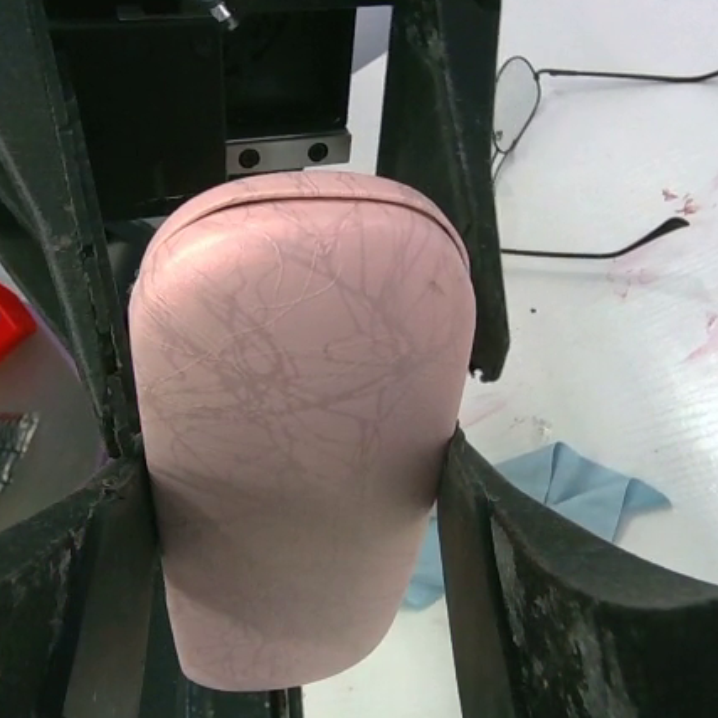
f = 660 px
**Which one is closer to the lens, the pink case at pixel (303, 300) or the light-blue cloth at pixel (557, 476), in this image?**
The pink case.

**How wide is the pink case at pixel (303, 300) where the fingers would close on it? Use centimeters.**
5.7 centimeters.

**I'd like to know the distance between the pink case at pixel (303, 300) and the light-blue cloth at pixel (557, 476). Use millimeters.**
271 millimeters.

